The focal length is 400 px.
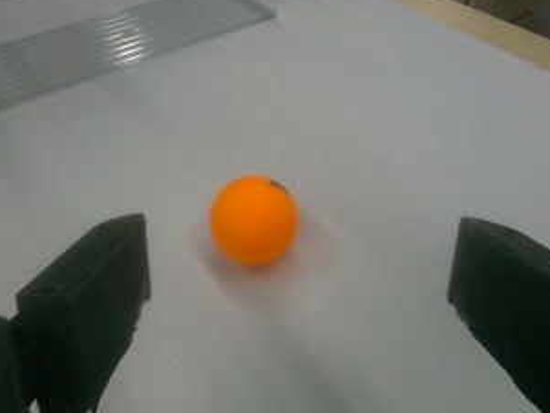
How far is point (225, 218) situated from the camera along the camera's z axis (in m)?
0.170

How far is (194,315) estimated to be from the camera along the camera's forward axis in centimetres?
17.5

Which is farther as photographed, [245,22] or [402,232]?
[245,22]

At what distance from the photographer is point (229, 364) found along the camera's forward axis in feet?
0.533

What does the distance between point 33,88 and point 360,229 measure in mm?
250

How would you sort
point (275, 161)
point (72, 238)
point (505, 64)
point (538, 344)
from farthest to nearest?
point (505, 64)
point (275, 161)
point (72, 238)
point (538, 344)

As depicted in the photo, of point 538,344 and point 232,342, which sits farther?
point 232,342

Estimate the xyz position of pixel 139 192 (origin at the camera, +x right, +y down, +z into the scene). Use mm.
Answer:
(-76, -8, 220)

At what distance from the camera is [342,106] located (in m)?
0.274

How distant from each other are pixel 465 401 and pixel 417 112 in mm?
183

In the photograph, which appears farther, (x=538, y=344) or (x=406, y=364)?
(x=406, y=364)

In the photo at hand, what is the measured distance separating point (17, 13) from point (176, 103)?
0.191 metres

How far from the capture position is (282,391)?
0.156 meters

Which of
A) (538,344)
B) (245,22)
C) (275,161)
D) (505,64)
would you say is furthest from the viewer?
(245,22)

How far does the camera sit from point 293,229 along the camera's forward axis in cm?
17.5

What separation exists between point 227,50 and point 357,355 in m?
0.253

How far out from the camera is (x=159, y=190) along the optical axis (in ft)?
0.728

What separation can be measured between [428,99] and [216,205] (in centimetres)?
18.6

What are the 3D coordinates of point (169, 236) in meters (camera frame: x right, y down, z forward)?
(-0.054, 0.016, 0.202)

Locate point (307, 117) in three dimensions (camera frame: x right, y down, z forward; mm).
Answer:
(22, -59, 265)

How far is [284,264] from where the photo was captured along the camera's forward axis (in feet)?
0.634

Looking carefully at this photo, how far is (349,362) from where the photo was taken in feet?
0.539

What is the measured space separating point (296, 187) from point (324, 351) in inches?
3.66
